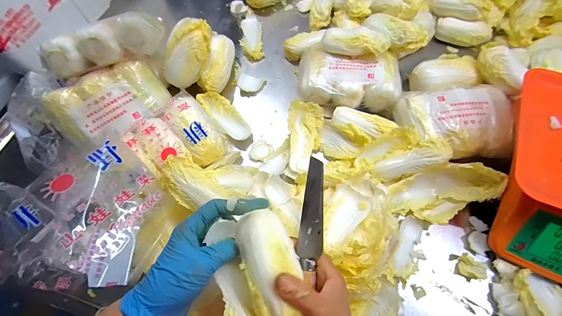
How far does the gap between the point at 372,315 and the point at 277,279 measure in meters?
0.23

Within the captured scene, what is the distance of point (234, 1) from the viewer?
69.5 centimetres

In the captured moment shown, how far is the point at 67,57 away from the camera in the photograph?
17.45 inches

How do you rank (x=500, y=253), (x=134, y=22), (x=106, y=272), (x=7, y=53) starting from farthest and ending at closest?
1. (x=7, y=53)
2. (x=134, y=22)
3. (x=500, y=253)
4. (x=106, y=272)

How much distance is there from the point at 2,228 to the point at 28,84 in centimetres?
23.8

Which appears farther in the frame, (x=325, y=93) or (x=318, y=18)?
(x=318, y=18)

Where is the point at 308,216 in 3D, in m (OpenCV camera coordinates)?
(0.031, 0.066, 0.303)

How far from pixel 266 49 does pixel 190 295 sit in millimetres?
537

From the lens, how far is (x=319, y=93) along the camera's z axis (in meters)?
0.51

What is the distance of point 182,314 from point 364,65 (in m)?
0.47

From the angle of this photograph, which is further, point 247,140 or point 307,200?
point 247,140

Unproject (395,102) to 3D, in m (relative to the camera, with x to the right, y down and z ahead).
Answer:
(0.209, -0.102, 0.496)

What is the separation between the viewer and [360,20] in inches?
22.14

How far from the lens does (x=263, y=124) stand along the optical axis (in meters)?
0.54

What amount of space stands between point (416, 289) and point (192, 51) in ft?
1.78

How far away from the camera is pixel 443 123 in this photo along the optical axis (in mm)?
452

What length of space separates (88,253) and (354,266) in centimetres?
32.3

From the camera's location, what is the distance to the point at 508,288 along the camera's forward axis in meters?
0.39

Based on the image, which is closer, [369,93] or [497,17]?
[369,93]

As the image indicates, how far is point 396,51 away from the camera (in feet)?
1.79

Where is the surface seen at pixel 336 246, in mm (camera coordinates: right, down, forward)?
(77, 122, 376)

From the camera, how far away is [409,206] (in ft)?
1.43

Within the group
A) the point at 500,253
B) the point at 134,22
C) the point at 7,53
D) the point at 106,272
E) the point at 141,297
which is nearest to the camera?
the point at 141,297
